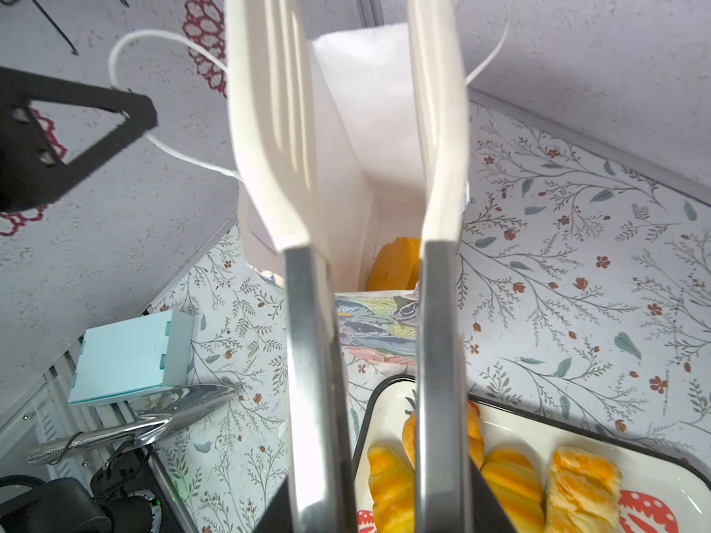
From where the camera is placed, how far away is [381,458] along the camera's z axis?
1.192 feet

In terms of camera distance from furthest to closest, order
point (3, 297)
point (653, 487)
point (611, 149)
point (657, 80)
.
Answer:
point (3, 297)
point (611, 149)
point (657, 80)
point (653, 487)

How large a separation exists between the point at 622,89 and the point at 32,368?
3.162 feet

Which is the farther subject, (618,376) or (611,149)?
(611,149)

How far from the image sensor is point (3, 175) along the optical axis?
0.624 feet

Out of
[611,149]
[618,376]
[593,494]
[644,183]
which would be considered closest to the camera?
[593,494]

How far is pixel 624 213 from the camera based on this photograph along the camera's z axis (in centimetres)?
40.9

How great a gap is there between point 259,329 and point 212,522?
0.743 ft

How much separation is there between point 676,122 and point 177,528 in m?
0.788

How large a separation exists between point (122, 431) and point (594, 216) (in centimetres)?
70.7

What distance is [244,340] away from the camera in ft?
1.667

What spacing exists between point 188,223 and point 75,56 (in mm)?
264

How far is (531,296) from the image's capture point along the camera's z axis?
1.330 ft

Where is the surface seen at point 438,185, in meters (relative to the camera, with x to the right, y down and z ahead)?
(0.016, -0.015, 0.064)

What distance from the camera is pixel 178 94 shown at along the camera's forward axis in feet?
1.694

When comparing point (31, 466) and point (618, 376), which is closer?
point (618, 376)

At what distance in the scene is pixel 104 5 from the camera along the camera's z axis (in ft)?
1.367

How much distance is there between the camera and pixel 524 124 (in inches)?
19.97

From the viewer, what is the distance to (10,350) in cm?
54.4

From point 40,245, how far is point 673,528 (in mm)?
807

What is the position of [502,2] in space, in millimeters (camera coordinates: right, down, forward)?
(208, -347, 448)

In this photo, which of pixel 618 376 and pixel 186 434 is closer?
pixel 618 376

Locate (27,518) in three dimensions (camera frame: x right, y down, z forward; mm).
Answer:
(-295, 215, 328)
